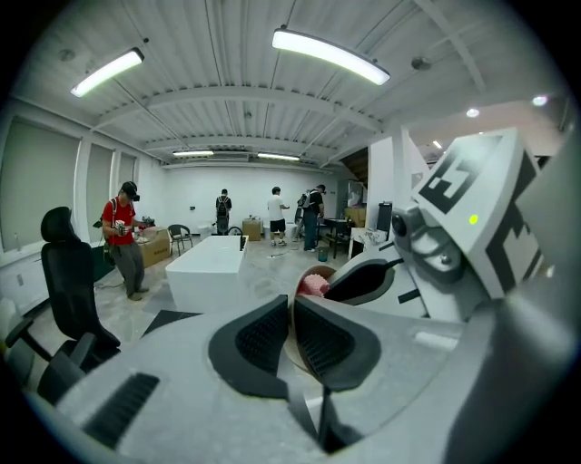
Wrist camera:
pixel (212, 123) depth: 7.6 feet
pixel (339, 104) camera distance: 5.8 feet
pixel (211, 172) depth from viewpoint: 13.7 feet
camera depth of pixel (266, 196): 15.5 feet
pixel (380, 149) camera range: 8.6 feet
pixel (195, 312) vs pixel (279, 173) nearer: Pixel (195, 312)
